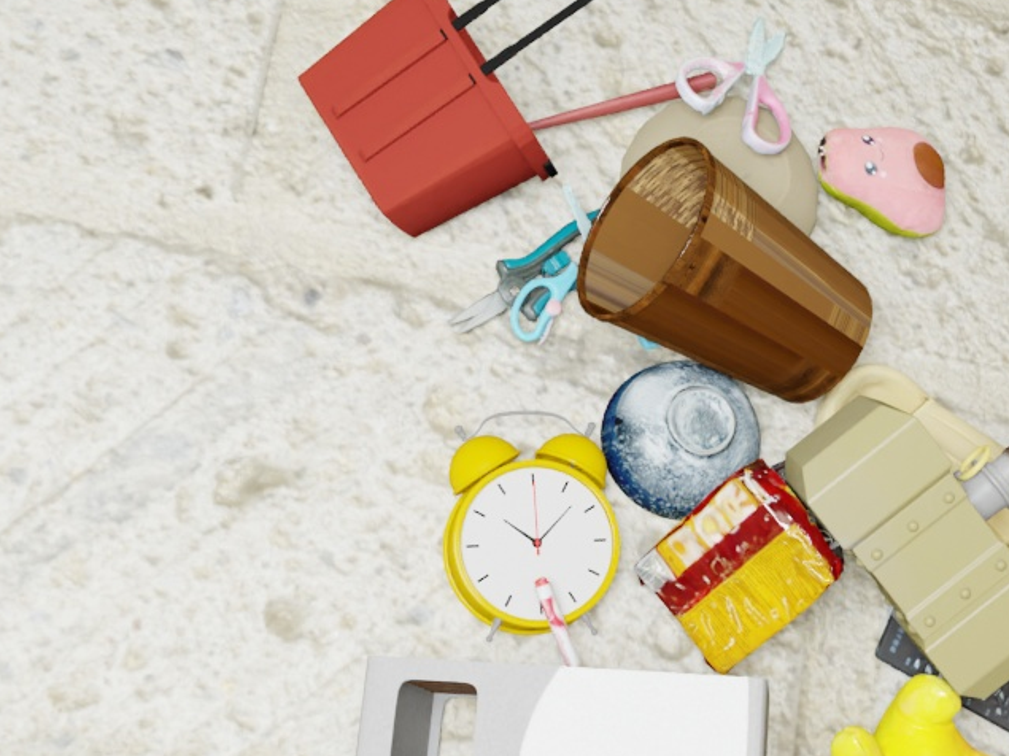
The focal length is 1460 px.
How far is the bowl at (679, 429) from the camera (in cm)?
100.0
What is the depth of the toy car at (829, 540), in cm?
100.6
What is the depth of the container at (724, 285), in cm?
98.4
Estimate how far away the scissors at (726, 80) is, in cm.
107.6
